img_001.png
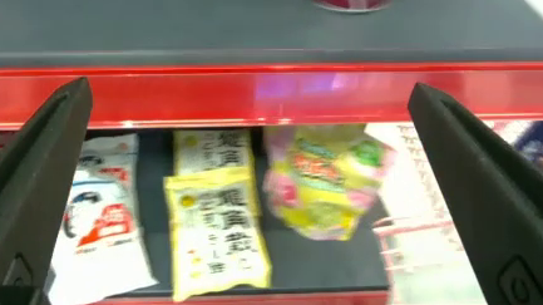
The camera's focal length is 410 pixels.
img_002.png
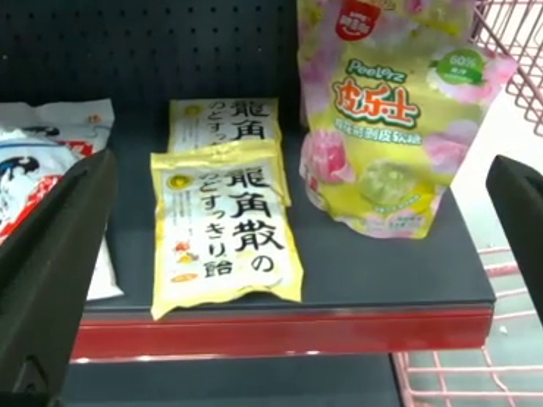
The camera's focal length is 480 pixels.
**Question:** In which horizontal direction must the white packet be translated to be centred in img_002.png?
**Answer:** right

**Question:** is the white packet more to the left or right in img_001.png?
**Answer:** left

